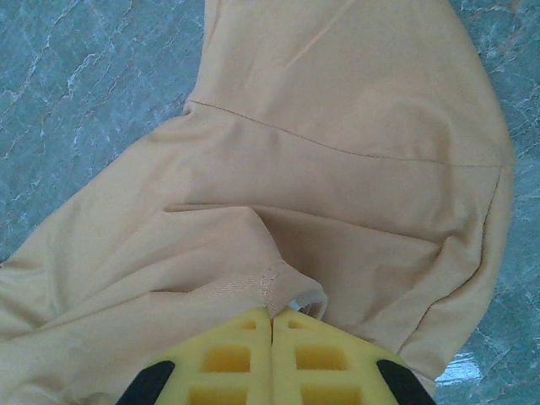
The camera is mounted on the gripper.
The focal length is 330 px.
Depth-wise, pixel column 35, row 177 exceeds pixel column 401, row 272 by 10 cm.
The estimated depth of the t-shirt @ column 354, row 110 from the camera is 17 cm.
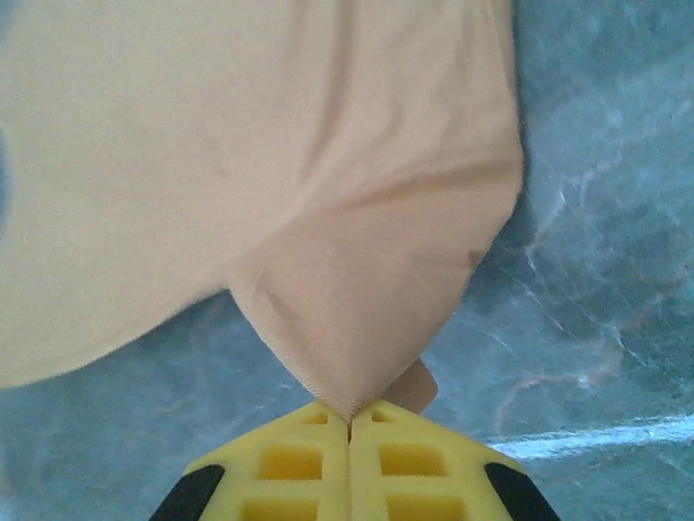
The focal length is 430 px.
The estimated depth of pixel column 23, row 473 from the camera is 56 cm.
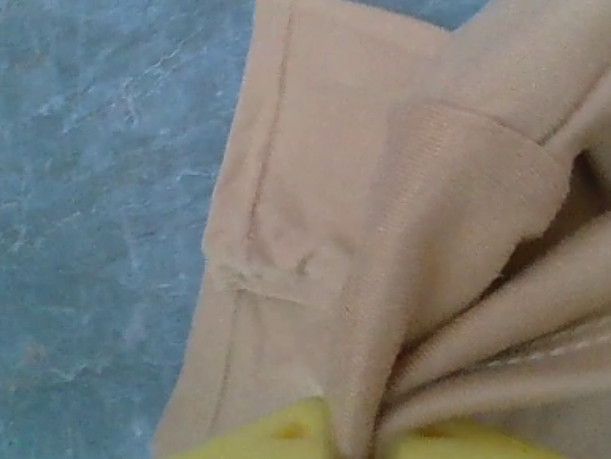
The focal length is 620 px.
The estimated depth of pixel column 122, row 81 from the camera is 29 cm.
